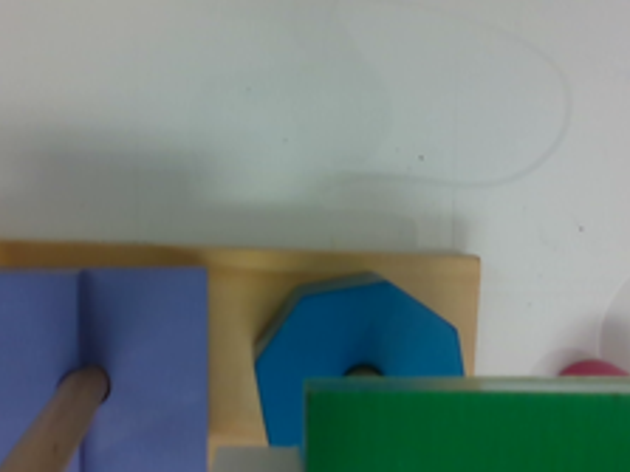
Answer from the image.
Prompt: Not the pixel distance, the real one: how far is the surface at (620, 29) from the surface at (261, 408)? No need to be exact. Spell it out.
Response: twenty centimetres

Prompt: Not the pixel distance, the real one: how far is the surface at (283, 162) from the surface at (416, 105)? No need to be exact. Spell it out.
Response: five centimetres

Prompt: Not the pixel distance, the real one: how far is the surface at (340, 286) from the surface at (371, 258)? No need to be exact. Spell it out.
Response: three centimetres

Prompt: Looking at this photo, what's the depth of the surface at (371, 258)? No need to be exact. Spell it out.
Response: thirty-two centimetres

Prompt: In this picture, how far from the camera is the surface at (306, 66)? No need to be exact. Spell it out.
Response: thirty-two centimetres

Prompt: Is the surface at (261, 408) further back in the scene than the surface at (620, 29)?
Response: no

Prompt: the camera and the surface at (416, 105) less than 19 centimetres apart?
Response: no

